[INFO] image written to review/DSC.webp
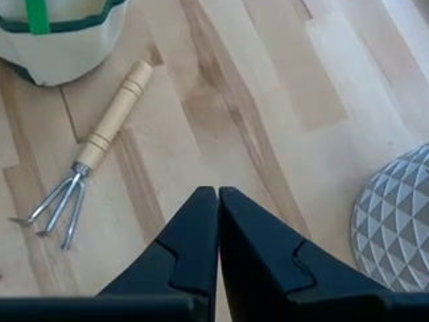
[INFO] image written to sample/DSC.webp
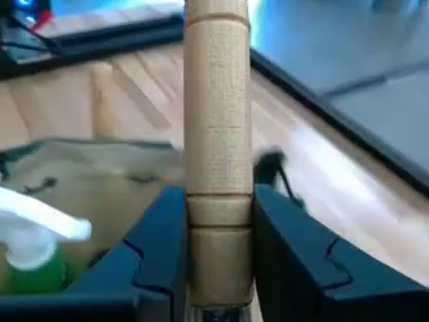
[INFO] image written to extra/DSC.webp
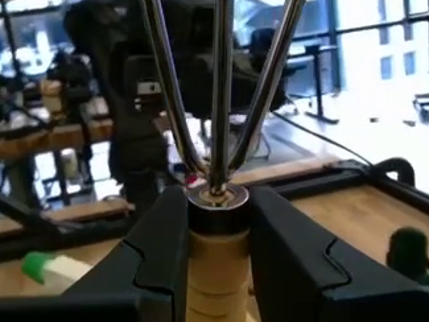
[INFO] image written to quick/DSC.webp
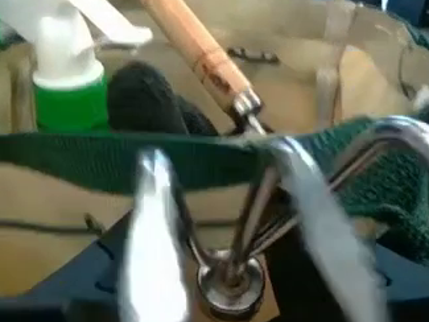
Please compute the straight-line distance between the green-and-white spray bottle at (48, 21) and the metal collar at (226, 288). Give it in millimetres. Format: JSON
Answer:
{"value_mm": 110}
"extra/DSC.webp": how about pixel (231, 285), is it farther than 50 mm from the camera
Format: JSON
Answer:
{"value": true}
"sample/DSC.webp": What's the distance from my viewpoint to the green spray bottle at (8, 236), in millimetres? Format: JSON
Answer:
{"value_mm": 223}
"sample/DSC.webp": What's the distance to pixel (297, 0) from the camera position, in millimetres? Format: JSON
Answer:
{"value_mm": 3131}
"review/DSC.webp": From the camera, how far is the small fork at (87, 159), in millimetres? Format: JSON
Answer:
{"value_mm": 310}
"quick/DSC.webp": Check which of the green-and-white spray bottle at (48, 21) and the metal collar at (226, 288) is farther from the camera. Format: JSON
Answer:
{"value": "green-and-white spray bottle"}
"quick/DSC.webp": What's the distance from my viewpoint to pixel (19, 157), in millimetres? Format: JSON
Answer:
{"value_mm": 96}
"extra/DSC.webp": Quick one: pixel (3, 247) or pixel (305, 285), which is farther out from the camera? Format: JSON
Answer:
{"value": "pixel (3, 247)"}
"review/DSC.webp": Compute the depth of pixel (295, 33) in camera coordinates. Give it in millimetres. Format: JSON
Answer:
{"value_mm": 382}
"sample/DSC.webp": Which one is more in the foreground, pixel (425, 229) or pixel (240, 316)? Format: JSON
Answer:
{"value": "pixel (240, 316)"}
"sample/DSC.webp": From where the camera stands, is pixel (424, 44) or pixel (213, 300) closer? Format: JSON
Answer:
{"value": "pixel (213, 300)"}
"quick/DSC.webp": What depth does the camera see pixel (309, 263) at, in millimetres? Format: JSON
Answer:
{"value_mm": 81}
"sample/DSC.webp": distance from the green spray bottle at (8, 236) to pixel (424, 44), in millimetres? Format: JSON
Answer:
{"value_mm": 2994}
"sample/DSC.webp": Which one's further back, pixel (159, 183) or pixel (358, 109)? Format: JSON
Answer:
{"value": "pixel (358, 109)"}
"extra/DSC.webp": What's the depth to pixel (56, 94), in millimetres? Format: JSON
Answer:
{"value_mm": 1621}
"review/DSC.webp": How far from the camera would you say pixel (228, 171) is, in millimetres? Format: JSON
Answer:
{"value_mm": 339}
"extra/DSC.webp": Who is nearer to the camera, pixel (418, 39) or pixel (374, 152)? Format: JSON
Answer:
{"value": "pixel (374, 152)"}
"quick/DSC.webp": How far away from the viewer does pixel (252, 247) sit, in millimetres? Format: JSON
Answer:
{"value_mm": 84}
